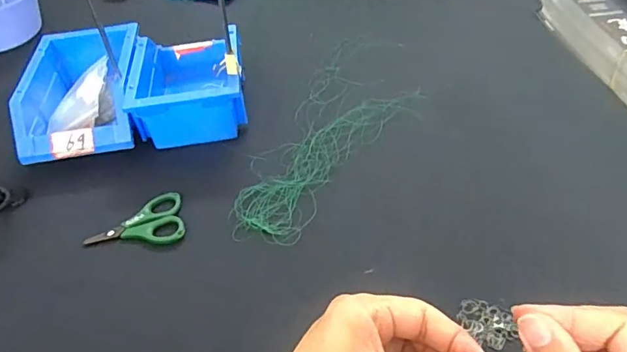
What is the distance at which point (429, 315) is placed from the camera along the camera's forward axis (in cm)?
26.0

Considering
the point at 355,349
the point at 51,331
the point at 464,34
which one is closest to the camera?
the point at 355,349

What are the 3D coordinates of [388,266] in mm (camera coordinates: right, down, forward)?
(70, 84, 451)

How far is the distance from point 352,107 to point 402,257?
7.92 inches

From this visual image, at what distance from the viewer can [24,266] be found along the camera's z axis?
44.7 centimetres

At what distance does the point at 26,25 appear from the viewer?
2.411ft

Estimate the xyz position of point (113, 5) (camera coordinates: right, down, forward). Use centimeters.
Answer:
(-35.0, -29.8, 78.0)

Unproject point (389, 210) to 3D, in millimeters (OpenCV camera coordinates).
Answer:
(78, 34, 488)

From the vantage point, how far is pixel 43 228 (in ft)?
1.559

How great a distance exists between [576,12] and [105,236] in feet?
2.069

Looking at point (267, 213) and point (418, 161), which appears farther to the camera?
point (418, 161)

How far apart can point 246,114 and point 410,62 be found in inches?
9.51

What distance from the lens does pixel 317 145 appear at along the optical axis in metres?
0.532

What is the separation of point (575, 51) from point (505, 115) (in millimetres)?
153

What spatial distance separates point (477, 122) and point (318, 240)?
0.843 ft

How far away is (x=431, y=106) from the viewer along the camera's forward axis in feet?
1.892

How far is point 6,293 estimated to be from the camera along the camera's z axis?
43.2cm

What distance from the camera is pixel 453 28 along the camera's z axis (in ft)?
2.234

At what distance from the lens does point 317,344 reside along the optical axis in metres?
0.242

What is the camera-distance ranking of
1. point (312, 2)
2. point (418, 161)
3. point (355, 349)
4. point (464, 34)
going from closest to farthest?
point (355, 349)
point (418, 161)
point (464, 34)
point (312, 2)

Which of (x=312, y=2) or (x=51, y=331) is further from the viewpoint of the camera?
(x=312, y=2)

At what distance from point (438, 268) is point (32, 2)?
73.6 cm

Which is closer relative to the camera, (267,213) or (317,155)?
(267,213)
